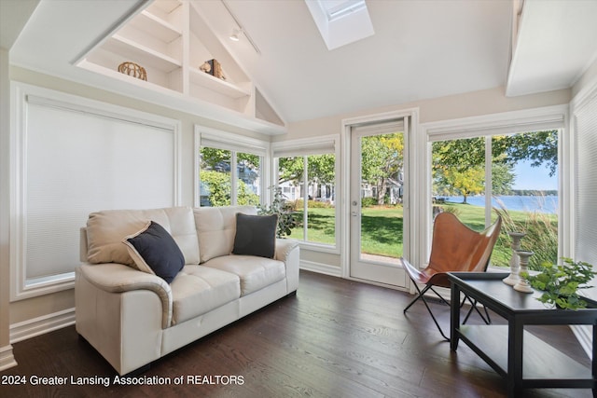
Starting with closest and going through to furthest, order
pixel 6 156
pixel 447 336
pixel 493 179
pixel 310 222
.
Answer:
pixel 6 156, pixel 447 336, pixel 493 179, pixel 310 222

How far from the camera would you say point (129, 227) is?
7.19 ft

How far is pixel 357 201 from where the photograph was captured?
373 cm

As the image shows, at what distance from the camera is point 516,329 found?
1.45m

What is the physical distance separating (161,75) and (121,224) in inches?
72.3

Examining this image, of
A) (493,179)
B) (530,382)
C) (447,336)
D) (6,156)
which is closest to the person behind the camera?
(530,382)

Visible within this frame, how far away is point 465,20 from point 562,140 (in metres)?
1.44

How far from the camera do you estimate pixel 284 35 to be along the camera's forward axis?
3055 millimetres

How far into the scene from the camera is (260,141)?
4348 millimetres

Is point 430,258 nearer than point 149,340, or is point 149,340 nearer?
point 149,340

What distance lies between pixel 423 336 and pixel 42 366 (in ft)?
9.02

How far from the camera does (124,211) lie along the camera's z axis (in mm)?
2293

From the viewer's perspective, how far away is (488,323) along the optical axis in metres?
2.38

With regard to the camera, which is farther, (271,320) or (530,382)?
(271,320)

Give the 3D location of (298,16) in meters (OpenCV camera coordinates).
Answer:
(0.00, -1.92, 2.81)

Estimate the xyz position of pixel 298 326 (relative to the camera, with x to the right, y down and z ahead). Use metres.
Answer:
(0.00, 1.11, 2.34)

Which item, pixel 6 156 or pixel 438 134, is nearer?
pixel 6 156

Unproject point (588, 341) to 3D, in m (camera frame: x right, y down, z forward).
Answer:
(2.15, 1.06, 1.99)

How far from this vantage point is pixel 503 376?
5.02 ft

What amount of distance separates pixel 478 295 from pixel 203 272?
6.73ft

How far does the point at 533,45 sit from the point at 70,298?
13.5 feet

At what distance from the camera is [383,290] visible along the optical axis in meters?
3.28

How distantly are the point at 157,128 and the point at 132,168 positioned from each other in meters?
0.53
